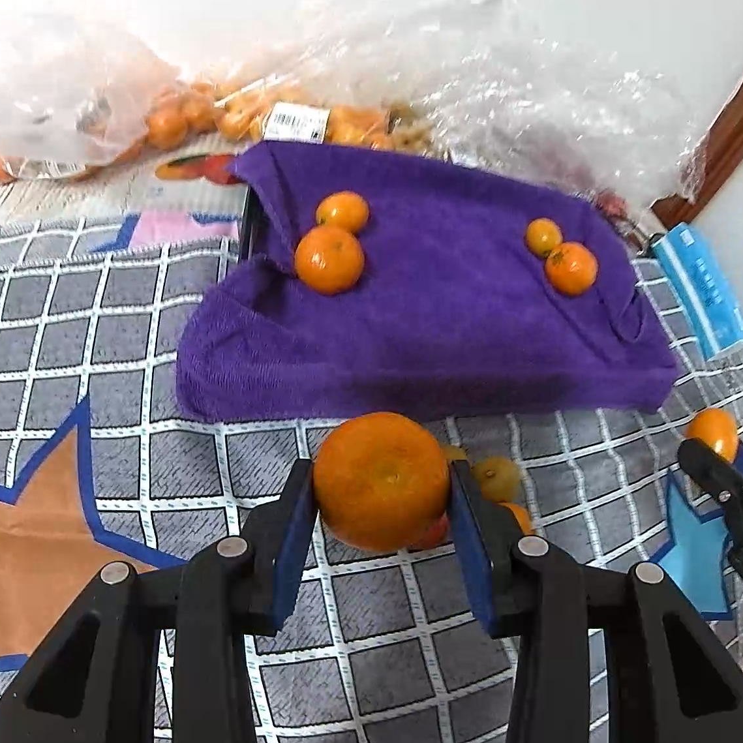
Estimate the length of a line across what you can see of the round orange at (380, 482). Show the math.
True span ≈ 4.0 cm
Endpoints: (359, 417), (402, 547)
Span in the image = √((402 − 359)² + (547 − 417)²) = 137 px
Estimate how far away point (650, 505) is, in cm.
23.3
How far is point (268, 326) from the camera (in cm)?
18.4
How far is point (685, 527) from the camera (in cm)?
22.9
